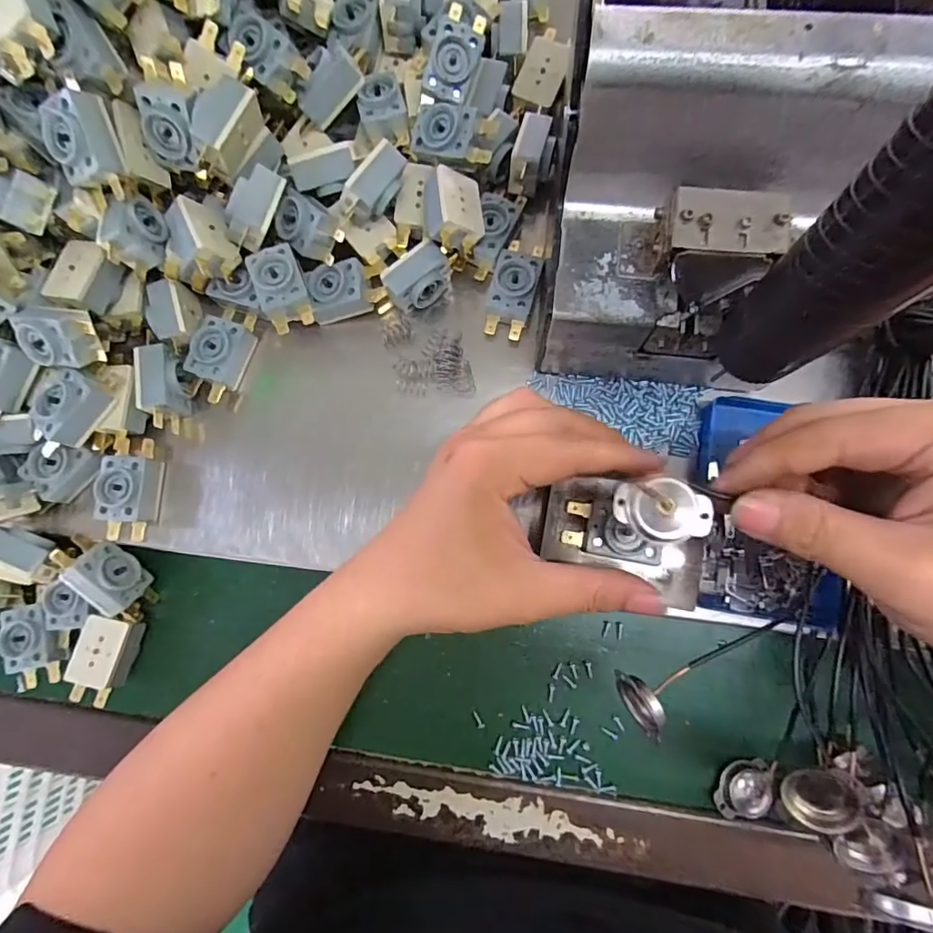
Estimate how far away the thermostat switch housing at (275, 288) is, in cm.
28.6
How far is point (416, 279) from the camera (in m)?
0.29
